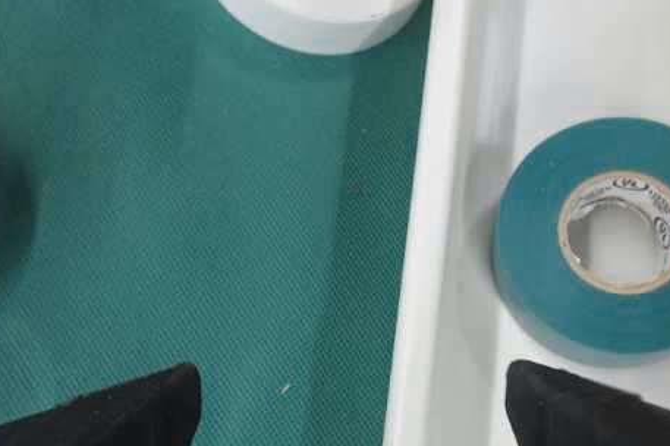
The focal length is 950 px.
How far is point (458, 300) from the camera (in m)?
0.274
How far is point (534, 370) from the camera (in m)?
0.143
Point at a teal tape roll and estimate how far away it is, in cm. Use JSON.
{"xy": [644, 167], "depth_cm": 27.4}
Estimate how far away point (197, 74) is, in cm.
27.6
